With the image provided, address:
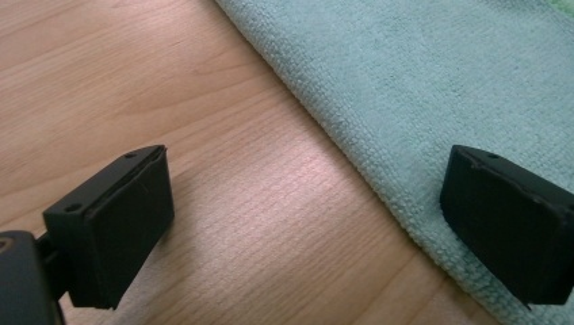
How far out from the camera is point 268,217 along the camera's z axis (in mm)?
96

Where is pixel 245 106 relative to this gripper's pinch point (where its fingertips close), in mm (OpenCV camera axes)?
(-26, -28, 0)

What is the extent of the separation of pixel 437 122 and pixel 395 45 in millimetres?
34

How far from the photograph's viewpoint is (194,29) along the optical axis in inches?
5.06

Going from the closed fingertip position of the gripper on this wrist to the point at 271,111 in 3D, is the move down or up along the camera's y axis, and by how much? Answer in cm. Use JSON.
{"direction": "up", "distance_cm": 2.6}

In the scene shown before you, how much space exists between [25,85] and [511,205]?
165mm

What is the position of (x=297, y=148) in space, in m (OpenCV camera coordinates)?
(0.004, -0.005, 0.106)

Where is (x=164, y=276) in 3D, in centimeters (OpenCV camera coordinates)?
(-3.7, 3.5, 8.8)

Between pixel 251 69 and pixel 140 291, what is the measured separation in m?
0.088

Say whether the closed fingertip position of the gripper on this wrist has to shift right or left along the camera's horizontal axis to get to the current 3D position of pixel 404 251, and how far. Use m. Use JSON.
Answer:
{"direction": "right", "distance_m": 0.027}

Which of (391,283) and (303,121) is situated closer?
(391,283)

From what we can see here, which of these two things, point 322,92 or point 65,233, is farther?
point 322,92

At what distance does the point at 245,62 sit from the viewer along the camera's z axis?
0.399ft

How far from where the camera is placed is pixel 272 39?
0.104m

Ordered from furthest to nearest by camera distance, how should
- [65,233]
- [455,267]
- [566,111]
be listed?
[566,111] > [455,267] > [65,233]

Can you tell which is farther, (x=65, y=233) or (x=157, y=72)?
(x=157, y=72)

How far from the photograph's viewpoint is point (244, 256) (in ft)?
0.298

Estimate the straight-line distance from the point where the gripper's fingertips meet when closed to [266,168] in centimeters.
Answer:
2.0

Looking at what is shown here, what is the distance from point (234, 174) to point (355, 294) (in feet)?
0.178

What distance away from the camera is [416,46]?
110mm

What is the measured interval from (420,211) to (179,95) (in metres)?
0.095

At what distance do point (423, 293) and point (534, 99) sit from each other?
8.0 cm

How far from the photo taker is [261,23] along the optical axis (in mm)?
106

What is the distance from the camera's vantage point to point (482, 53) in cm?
11.2

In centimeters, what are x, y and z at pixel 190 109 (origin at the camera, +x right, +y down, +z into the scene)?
(-3.6, -2.0, 11.2)

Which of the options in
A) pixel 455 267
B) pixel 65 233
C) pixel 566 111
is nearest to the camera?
pixel 65 233

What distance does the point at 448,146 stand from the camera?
94mm
